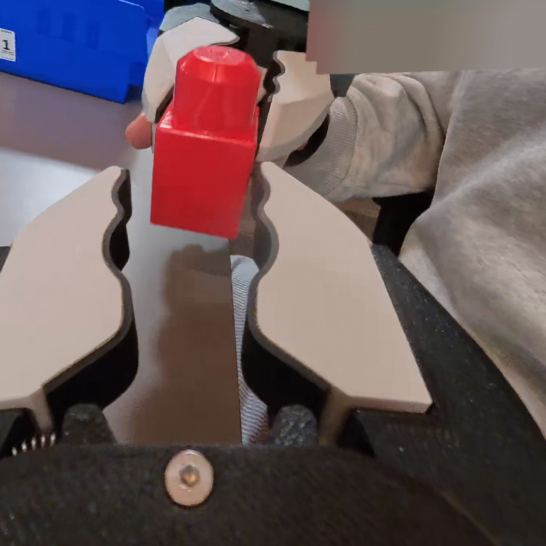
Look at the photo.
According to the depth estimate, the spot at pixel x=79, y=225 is 9.1 cm from the camera.
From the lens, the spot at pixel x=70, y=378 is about 6.4 cm away.
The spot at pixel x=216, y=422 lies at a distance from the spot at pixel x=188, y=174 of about 13.0 cm.
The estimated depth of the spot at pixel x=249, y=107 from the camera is 11.6 cm.
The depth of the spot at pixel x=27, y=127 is 29.8 cm.
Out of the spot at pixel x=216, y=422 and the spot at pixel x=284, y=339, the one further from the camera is the spot at pixel x=216, y=422.
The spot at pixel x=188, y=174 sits 12.2 cm from the camera.
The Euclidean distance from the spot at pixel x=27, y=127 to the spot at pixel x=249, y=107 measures 27.9 cm.
